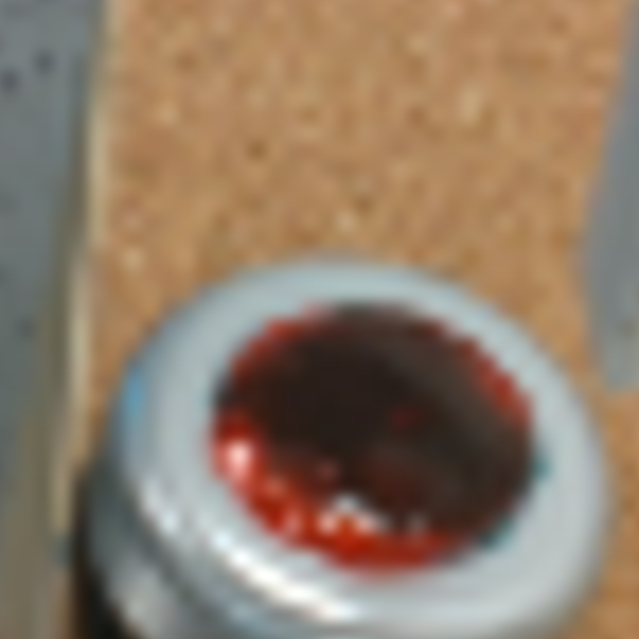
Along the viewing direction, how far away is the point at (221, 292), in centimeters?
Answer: Roughly 25.4 centimeters.
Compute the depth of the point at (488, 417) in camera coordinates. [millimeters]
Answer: Depth: 245 millimeters.
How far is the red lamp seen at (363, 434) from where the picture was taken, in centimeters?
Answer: Estimated at 23.8 centimeters.
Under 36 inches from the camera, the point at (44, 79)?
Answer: nope
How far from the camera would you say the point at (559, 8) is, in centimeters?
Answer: Close to 37.6 centimeters.
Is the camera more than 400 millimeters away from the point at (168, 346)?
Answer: nope
